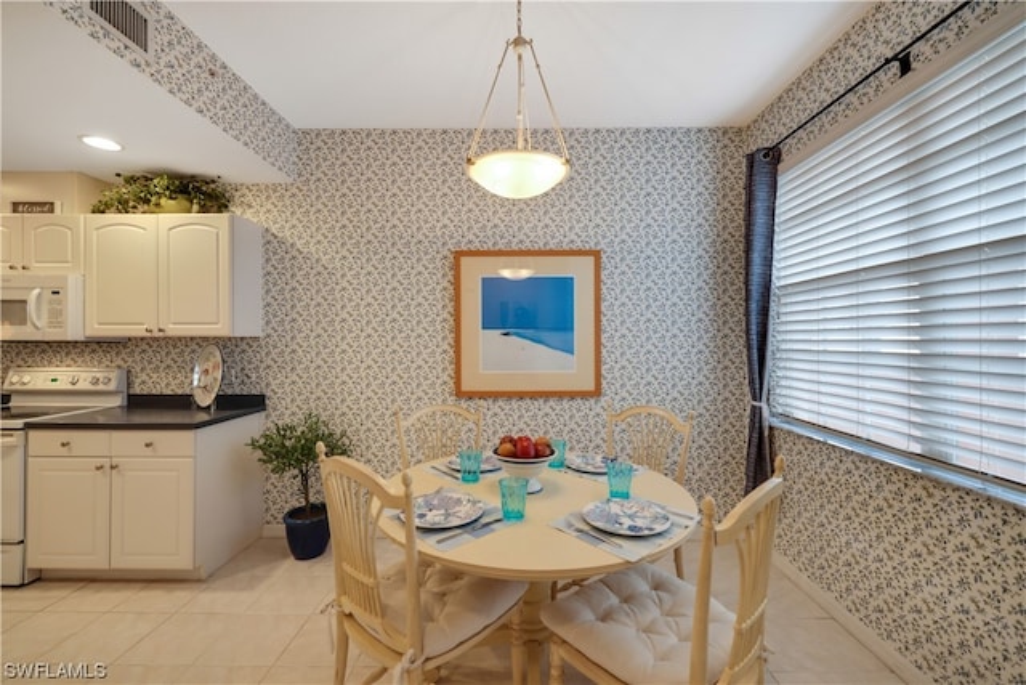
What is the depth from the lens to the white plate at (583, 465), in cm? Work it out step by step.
Opposite edges: (565, 461), (605, 466)
True size parallel to the image plane ≈ 19.4 cm
Size in the image = √((605 - 565)² + (466 - 461)²) = 40 px
Focal length ≈ 430 px
Depth = focal length × true size / size in the image = 430 × 19.4 / 40 = 208.6 cm
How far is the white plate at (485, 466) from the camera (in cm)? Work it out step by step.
Opposite edges: (446, 466), (500, 462)
True size parallel to the image plane ≈ 25.2 cm
Size in the image = √((500 - 446)² + (466 - 462)²) = 54 px
Depth = focal length × true size / size in the image = 430 × 25.2 / 54 = 200.7 cm
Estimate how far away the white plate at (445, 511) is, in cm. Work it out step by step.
Opposite edges: (413, 512), (484, 504)
True size parallel to the image plane ≈ 24.0 cm
Size in the image = √((484 - 413)² + (512 - 504)²) = 71 px
Depth = focal length × true size / size in the image = 430 × 24.0 / 71 = 145.4 cm
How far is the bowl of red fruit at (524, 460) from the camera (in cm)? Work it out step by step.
Opposite edges: (494, 453), (555, 453)
True size parallel to the image plane ≈ 22.3 cm
Size in the image = 555 - 494 = 61 px
Depth = focal length × true size / size in the image = 430 × 22.3 / 61 = 157.2 cm
